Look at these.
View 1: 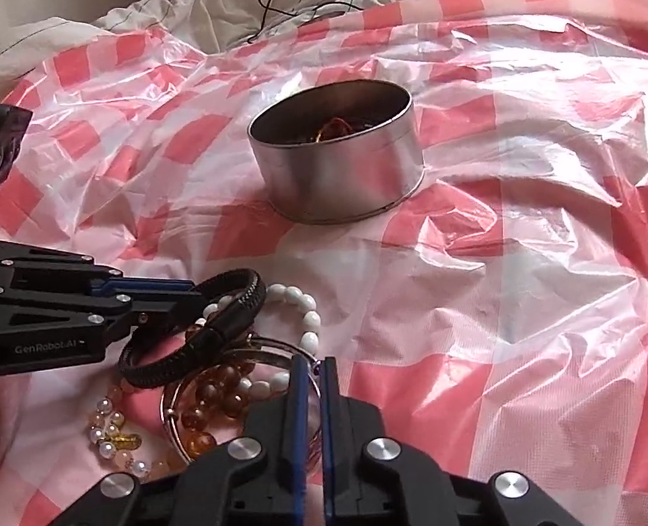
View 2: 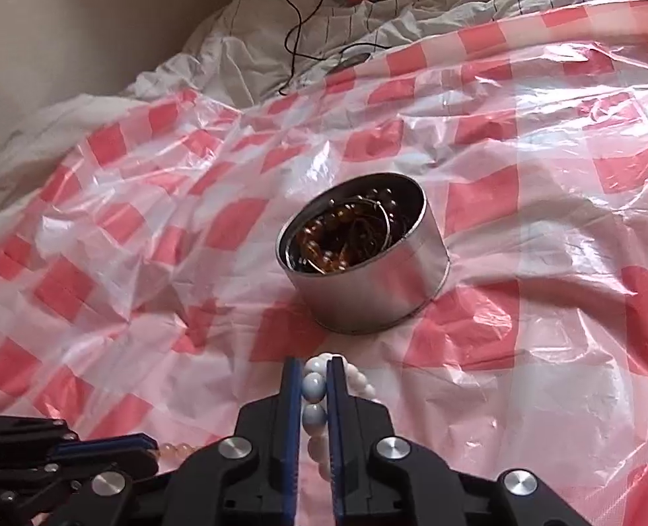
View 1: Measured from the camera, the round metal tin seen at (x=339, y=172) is 19.9 cm away.
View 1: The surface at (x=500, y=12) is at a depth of 39.1 cm.
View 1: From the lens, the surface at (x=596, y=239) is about 15.5 cm away.
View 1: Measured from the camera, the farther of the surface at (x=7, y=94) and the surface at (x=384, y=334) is the surface at (x=7, y=94).
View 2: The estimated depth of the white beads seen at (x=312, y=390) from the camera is 11.4 cm.
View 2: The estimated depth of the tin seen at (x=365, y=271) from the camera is 20.5 cm.
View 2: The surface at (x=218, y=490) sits 6.5 cm from the camera.
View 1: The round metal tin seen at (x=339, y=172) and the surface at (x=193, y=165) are 16.6 cm apart.
